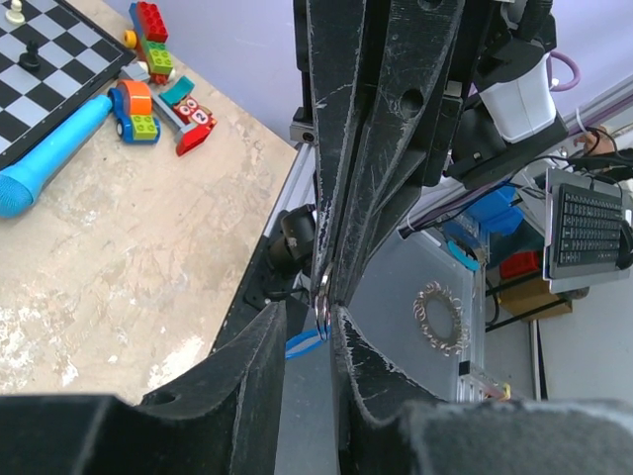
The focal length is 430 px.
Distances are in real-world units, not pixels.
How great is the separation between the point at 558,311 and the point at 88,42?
9.278ft

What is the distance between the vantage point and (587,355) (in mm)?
2435

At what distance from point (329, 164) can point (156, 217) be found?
1.767ft

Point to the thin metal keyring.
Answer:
(323, 300)

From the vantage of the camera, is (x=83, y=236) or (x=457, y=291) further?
(x=457, y=291)

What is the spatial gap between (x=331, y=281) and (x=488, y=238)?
1168 millimetres

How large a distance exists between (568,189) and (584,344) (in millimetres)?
2316

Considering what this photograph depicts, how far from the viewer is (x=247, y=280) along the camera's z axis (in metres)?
0.676

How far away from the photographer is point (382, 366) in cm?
8.9

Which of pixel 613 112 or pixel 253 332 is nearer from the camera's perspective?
pixel 253 332

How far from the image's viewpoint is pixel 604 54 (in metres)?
0.632

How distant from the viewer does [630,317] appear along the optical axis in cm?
238.7

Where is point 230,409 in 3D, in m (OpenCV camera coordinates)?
(-0.013, 0.026, 0.065)

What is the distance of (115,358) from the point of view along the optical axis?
20.64 inches

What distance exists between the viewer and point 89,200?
58.7 cm

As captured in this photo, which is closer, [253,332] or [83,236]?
[253,332]

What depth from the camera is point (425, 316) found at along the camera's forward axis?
89.6 centimetres

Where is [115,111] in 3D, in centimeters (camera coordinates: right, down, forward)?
(-30.4, -19.1, 65.1)
